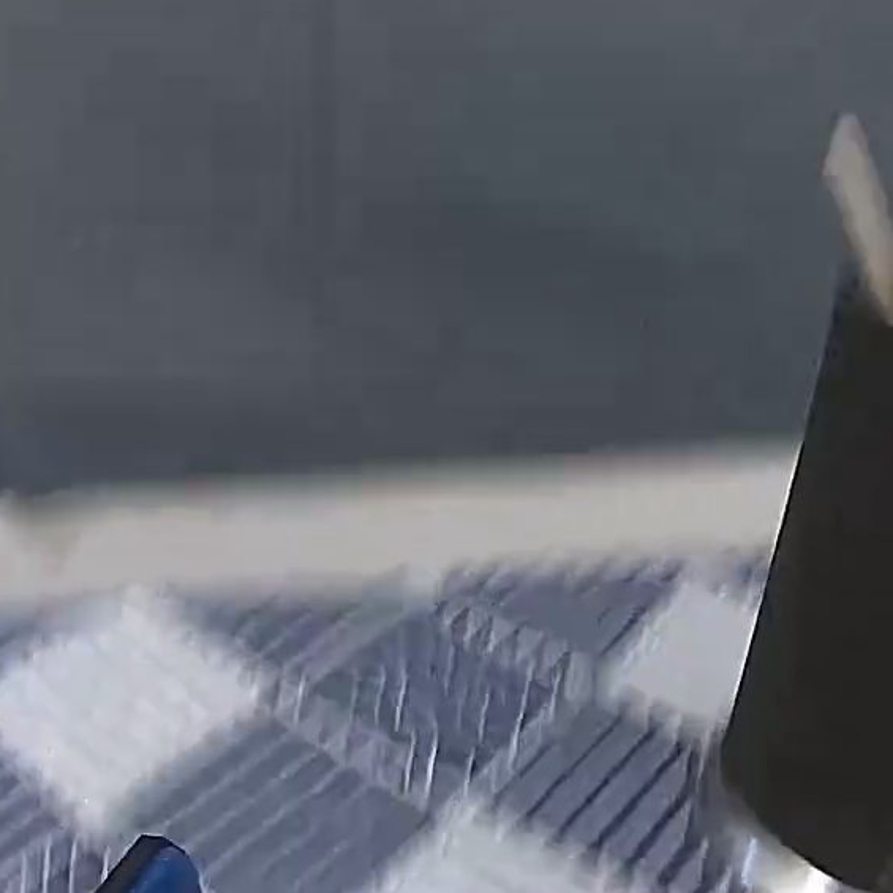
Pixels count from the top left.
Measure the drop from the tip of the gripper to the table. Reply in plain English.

The tool tip's height over the table is 10.9 cm.

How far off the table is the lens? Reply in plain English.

The camera is 21.0 cm above the table.

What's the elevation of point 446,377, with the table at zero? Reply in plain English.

Point 446,377 is 5.2 cm above the table.

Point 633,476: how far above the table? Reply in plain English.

Measured up from the table, point 633,476 is at 0.0 cm.

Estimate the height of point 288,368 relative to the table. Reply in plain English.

Measured up from the table, point 288,368 is at 6.0 cm.

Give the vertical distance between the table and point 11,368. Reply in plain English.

Point 11,368 is 7.0 cm above the table.

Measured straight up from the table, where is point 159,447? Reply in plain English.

Measured up from the table, point 159,447 is at 2.9 cm.

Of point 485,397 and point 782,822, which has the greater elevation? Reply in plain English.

The one that's higher is point 485,397.

